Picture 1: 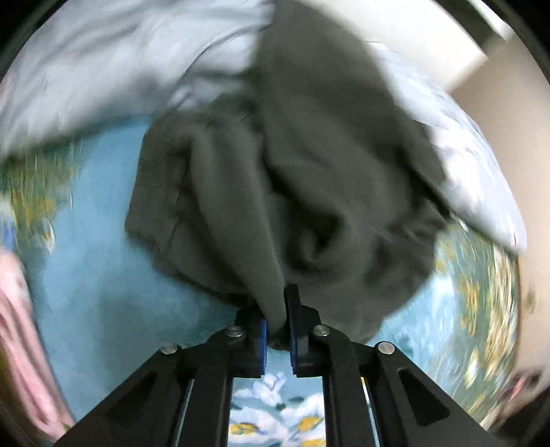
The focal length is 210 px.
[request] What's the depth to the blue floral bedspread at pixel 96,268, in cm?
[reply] 13.7 centimetres
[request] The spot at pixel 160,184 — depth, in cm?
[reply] 14.5 centimetres
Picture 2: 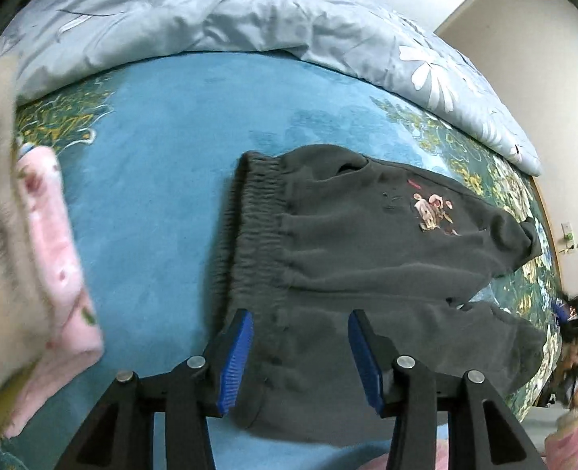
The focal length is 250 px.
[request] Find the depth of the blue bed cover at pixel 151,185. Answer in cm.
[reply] 22.3 centimetres
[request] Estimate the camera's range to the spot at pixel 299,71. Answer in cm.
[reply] 35.1 centimetres
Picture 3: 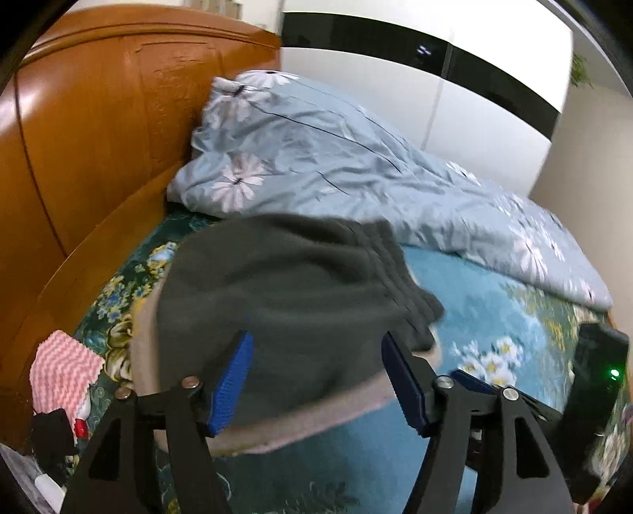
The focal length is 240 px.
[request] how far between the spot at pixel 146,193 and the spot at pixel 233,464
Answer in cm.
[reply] 57.0 centimetres
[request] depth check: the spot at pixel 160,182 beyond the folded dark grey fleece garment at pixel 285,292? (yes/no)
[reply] yes
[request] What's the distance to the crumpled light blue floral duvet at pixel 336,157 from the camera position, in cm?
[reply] 57.5 centimetres
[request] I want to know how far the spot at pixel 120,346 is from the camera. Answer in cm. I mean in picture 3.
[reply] 30.4 centimetres
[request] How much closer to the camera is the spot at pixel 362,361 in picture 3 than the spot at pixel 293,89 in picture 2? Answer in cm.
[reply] 17.5 centimetres
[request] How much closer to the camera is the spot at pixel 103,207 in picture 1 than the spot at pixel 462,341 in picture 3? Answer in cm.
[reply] 26.0 centimetres
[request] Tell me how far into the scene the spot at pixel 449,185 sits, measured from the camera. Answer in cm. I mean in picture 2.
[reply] 34.5 centimetres
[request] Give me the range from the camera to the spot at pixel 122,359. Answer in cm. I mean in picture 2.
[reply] 16.3 centimetres
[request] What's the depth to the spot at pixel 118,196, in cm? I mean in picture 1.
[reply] 16.2 centimetres
